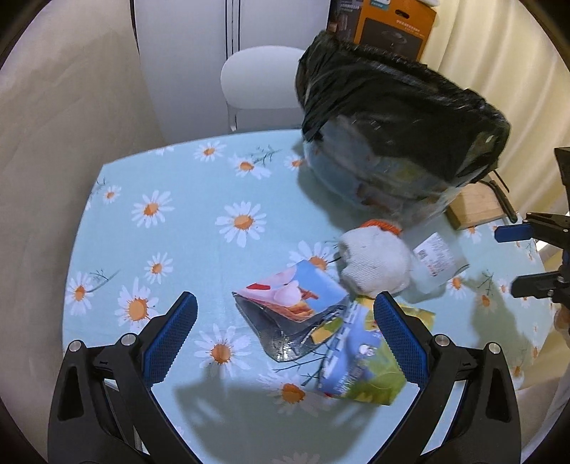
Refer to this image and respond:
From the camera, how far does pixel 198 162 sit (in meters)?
0.310

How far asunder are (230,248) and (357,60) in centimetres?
22.1

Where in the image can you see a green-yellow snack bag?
[360, 361]

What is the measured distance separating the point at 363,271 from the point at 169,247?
209 millimetres

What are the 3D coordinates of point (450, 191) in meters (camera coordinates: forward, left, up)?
(0.175, -0.170, 0.042)

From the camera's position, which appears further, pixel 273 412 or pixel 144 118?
pixel 144 118

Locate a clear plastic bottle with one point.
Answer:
(432,257)

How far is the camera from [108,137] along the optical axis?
0.356 m

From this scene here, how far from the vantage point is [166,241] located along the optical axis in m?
0.233

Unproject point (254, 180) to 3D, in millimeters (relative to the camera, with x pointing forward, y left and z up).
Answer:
(293, 40, 71)

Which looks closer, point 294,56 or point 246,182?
point 246,182

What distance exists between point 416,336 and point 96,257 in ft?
1.091

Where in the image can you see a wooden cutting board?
(473, 207)

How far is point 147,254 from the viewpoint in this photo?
0.222 meters

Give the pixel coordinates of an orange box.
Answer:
(392, 25)

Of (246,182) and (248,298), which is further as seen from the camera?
(246,182)

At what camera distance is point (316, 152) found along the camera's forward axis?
238mm

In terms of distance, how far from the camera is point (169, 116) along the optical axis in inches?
40.44

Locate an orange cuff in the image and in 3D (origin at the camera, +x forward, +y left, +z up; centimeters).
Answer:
[382,224], at (21.4, -10.3, 0.8)

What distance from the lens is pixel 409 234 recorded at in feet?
0.867

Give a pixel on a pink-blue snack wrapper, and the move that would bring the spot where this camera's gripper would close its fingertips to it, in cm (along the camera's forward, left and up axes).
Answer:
[292,303], offset (4.4, -0.7, -2.4)

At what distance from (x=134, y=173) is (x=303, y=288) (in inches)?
12.57

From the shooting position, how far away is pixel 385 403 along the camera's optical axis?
0.437 ft
